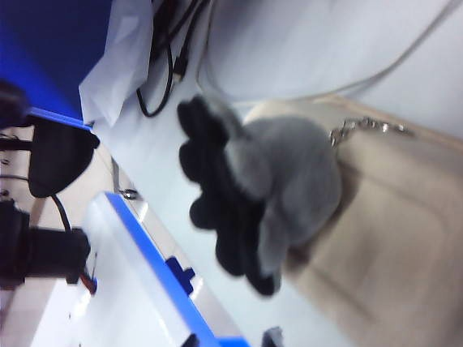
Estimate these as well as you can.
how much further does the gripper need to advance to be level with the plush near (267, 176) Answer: Around 4.5 cm.
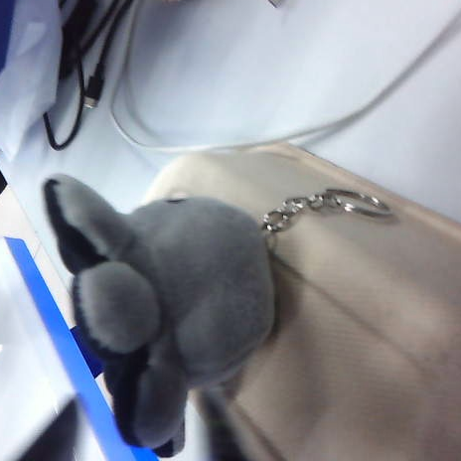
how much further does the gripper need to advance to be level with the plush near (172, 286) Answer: Around 2.0 cm.
